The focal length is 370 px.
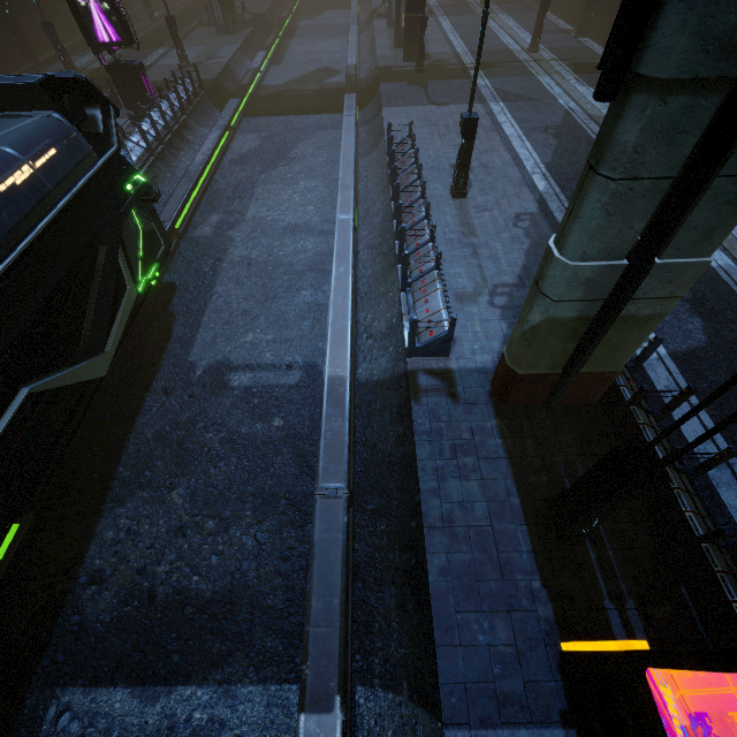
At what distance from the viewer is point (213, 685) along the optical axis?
20.0 ft

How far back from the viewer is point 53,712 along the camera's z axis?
5.96m

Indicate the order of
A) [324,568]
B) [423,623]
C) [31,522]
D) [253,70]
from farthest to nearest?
[253,70], [31,522], [324,568], [423,623]

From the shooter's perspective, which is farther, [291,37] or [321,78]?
[291,37]

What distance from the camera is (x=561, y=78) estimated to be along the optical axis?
2045 cm

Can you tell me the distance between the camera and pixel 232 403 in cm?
946

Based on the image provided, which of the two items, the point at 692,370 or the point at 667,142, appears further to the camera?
the point at 692,370

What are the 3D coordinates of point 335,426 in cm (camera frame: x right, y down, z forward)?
(-72, 128, 813)

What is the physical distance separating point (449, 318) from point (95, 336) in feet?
25.5

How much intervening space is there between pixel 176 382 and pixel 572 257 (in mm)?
9529

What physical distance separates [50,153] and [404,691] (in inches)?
457

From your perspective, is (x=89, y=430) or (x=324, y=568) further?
(x=89, y=430)

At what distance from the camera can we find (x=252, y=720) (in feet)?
19.1

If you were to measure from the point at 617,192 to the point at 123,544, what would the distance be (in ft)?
33.4

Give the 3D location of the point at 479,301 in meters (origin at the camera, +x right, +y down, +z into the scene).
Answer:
(2.98, -1.81, 9.90)

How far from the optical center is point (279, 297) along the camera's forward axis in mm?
11867

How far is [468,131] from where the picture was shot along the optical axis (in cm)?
1148

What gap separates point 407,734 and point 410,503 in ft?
10.6

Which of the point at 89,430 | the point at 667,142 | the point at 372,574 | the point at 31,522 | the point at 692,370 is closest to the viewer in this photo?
the point at 667,142

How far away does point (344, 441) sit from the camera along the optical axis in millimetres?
7910

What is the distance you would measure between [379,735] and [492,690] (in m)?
1.92

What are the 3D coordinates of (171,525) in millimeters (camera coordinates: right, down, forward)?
(-4114, 3274, 7676)

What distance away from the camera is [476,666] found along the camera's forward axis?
530 centimetres
